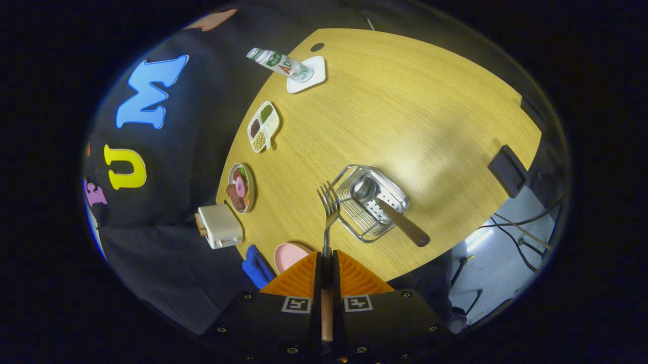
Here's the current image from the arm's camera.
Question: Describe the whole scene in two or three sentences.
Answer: A wide, round fisheye view shows a light wooden table with a metal wire basket, some small dishes of food, a white container and a printed can or bottle on it. A gripper with orange fingers reaches in from the bottom, and dark fabric with colourful letters lies to the left.

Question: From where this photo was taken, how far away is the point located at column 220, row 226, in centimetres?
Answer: Approximately 54.4 cm.

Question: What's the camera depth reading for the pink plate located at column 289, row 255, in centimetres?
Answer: Approximately 43.0 cm.

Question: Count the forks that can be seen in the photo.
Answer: There is one fork.

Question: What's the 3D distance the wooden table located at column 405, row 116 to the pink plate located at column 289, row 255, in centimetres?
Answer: Approximately 47.9 cm.

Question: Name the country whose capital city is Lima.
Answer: Lima is the capital of Peru.

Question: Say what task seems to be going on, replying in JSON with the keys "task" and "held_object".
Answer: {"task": "moving a utensil at a table, perhaps to or from a wire basket", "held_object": "fork"}

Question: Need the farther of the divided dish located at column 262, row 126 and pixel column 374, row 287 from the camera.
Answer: The divided dish located at column 262, row 126.

